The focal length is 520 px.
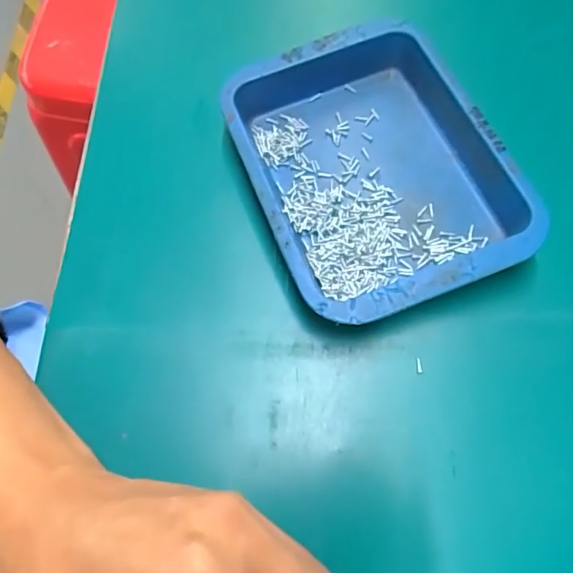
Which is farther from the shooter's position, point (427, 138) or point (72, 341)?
point (427, 138)

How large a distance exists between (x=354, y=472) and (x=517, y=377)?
85mm

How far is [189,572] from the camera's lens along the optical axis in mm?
153

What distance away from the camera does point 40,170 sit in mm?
1645

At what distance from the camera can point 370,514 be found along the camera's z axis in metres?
0.228

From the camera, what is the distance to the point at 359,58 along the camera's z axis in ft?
0.957

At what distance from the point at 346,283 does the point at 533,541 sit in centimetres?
13.7

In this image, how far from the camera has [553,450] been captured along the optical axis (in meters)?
0.229

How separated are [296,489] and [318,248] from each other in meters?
0.113

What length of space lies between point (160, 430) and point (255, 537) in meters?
0.086

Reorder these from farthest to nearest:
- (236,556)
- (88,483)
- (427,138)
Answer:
(427,138)
(88,483)
(236,556)

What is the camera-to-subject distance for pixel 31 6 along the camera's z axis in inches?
50.42

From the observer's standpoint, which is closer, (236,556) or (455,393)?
(236,556)

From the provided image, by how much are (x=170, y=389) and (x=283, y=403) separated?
53 mm

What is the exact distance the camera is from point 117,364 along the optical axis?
0.248 meters

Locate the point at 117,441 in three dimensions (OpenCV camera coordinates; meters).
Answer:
(-0.077, 0.071, 0.237)

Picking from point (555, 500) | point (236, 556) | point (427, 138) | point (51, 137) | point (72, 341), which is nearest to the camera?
point (236, 556)

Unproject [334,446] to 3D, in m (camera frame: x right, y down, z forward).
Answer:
(0.022, 0.072, 0.235)

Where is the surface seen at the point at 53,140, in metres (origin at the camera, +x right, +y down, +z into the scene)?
(-0.326, -0.205, 0.730)

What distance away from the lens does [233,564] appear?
0.159 meters

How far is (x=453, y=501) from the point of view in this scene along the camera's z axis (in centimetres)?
22.8

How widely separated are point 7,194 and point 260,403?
1.723 metres
